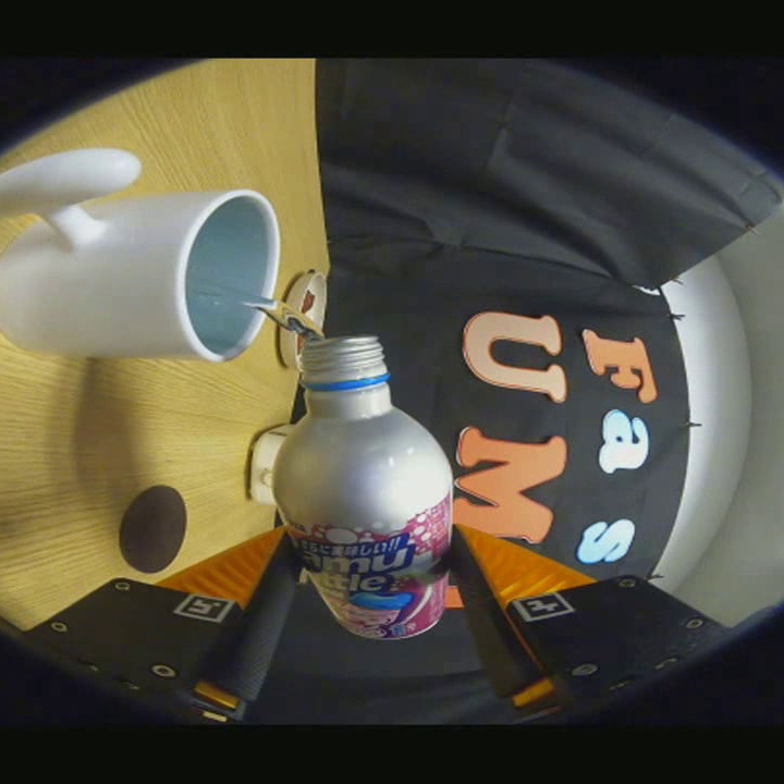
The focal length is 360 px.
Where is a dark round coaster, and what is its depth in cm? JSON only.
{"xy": [160, 499], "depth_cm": 25.6}
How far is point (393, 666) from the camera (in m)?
0.702
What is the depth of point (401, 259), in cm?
86.6
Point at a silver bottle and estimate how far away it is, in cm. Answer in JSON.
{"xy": [363, 472], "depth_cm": 10.5}
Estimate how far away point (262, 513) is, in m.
0.608
